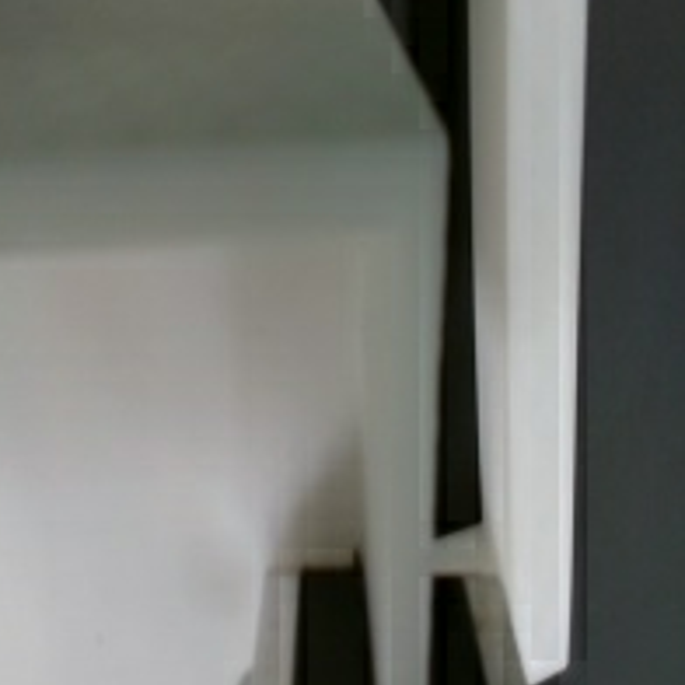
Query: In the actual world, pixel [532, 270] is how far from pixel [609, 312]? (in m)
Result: 0.053 m
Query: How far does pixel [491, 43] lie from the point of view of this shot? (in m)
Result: 0.152 m
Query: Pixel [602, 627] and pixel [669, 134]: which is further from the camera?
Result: pixel [602, 627]
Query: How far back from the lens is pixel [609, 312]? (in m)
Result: 0.194 m
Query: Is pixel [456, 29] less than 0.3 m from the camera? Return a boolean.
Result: true
